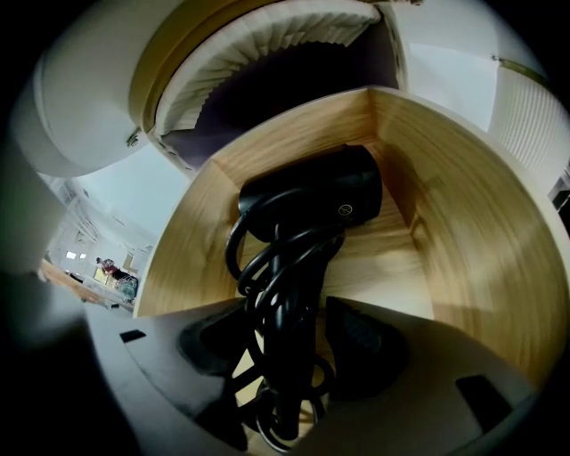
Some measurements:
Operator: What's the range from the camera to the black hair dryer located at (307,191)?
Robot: Depth: 9.3 centimeters.
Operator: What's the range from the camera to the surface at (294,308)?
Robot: Depth: 8.1 centimeters.
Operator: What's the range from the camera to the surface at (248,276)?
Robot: Depth: 9.1 centimeters.
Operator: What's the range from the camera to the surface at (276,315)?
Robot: Depth: 8.2 centimeters.
